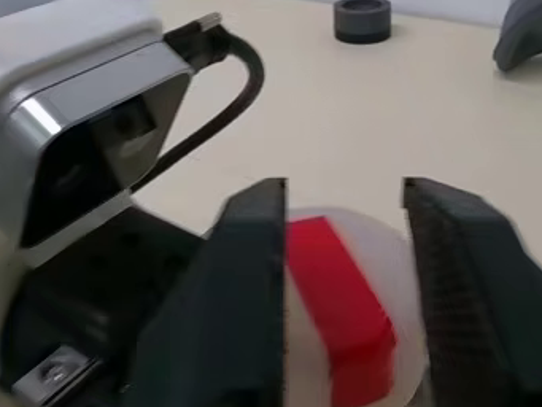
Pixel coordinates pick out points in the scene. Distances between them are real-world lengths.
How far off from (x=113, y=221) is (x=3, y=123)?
58 millimetres

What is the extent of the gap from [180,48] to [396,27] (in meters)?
0.576

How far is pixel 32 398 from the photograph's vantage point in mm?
151

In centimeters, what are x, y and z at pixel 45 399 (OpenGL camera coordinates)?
(-5.2, -4.5, -14.9)

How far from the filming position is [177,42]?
14.9cm

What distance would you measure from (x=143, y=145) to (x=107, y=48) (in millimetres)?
26

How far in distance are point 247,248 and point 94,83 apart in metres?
0.068

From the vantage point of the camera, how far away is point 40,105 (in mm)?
118

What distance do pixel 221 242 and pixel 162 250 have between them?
0.094m

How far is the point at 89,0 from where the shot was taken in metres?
0.136

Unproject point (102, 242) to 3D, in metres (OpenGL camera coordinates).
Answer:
(-0.045, -0.010, -0.169)

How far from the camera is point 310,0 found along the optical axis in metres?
0.782

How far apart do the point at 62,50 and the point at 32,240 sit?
0.047 metres

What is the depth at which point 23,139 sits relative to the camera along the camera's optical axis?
0.118m

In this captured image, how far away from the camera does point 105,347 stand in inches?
5.88

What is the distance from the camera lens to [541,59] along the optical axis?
22.88 inches

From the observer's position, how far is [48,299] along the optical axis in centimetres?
15.9

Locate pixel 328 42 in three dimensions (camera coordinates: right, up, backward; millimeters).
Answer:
(63, 175, -665)
